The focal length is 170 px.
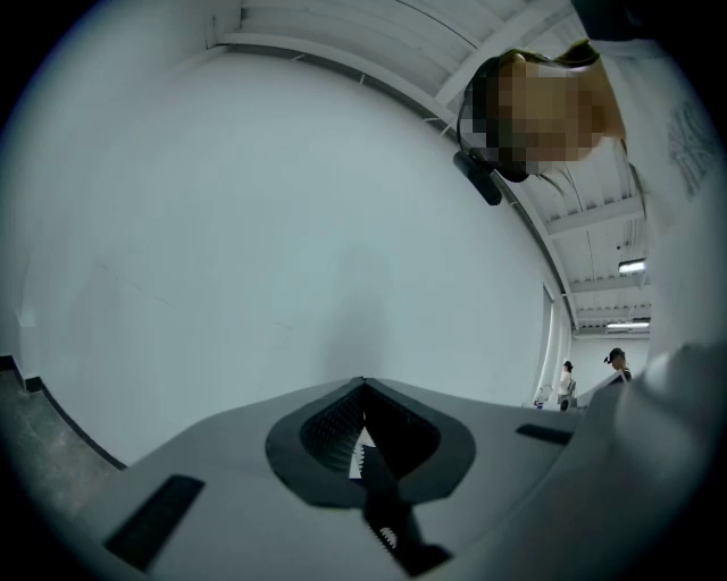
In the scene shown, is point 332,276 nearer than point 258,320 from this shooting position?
No

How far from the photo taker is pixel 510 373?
102.1 cm

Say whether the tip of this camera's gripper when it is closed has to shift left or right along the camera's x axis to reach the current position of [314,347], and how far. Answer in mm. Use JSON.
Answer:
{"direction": "left", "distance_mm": 164}

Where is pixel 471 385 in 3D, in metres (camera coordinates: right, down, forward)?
(0.625, 0.530, 0.814)

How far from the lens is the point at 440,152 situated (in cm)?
95.5

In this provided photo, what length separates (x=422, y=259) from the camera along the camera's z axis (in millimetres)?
742

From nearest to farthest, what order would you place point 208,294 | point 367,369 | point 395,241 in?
1. point 208,294
2. point 367,369
3. point 395,241

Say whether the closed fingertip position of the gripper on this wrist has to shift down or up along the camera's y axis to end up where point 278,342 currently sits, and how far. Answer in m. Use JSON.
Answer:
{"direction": "down", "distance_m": 0.099}

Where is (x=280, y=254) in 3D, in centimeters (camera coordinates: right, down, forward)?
(-26.7, -12.3, 51.6)

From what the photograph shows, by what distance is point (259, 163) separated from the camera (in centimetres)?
50.6

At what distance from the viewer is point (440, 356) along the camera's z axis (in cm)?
72.6

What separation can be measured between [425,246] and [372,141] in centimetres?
63.2

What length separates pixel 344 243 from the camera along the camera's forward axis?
606mm

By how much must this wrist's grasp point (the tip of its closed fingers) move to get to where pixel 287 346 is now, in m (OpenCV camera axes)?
(-0.240, 0.114, 0.386)

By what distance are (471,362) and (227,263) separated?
119.2cm

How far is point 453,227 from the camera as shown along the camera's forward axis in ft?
2.857

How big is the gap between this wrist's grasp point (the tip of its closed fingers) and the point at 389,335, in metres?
0.542

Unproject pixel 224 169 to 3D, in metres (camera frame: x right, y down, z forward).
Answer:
(-0.516, -0.462, 0.452)

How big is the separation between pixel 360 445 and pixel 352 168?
113.7 cm

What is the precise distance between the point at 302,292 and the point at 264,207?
12.95 inches

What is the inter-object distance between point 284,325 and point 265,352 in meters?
0.104

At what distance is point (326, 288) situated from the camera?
563 mm

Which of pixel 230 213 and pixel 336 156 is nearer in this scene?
pixel 230 213

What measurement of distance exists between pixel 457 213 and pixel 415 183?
32.8 centimetres

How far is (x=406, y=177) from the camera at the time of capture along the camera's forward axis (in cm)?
77.5

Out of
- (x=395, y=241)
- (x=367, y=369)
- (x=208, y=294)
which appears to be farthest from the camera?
(x=395, y=241)
